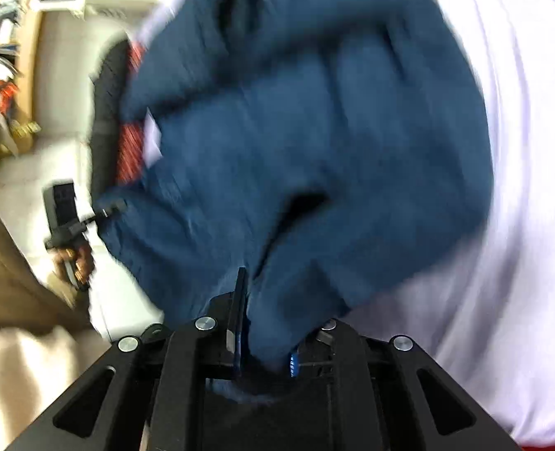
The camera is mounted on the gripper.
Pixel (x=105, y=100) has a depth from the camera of 52 cm.
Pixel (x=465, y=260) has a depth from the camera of 14 cm.
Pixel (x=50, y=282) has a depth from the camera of 36 cm.
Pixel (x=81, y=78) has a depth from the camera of 103 cm.
